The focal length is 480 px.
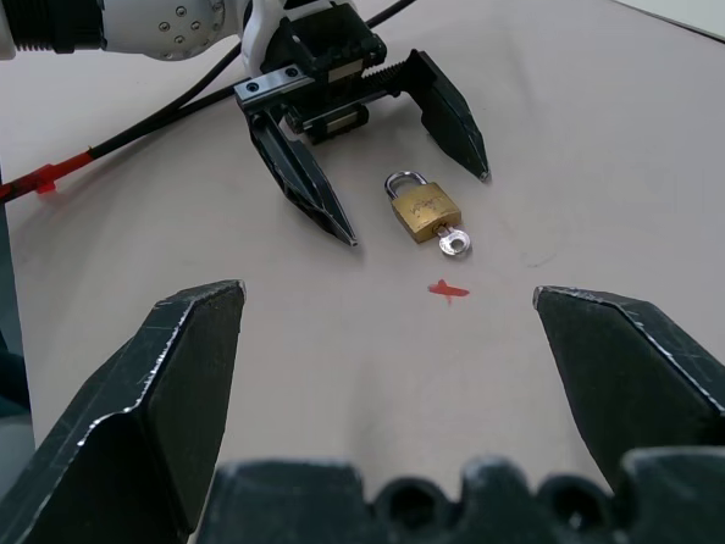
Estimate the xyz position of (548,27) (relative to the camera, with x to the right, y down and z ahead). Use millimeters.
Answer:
(113, -149, 292)

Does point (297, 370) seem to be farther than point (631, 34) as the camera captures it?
No

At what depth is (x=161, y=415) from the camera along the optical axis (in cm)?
6.0

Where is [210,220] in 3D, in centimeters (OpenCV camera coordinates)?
(-7.6, -2.6, 23.9)

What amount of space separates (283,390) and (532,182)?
0.473 feet

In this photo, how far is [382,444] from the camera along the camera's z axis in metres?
0.160

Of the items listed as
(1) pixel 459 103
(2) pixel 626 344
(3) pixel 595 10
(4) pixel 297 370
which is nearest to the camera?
(2) pixel 626 344

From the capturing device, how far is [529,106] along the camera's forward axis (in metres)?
0.253

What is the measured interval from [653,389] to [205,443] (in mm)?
67

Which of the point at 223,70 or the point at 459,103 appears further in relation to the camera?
the point at 223,70

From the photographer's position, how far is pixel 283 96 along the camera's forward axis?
0.723 feet

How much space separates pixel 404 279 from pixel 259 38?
0.143m

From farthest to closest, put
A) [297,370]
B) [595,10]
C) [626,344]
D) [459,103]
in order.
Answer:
[595,10]
[459,103]
[297,370]
[626,344]

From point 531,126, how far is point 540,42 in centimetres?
7.6

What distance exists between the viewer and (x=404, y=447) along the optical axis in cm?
15.9

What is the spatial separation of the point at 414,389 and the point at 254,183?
14.0 centimetres

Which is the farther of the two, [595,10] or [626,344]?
[595,10]

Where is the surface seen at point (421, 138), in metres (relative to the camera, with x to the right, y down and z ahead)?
(0.031, -0.070, 0.253)

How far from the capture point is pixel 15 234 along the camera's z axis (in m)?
0.258

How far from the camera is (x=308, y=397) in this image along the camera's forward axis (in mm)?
175

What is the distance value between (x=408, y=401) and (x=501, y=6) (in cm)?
27.2

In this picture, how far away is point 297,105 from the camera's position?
0.231 m

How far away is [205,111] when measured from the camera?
0.298m
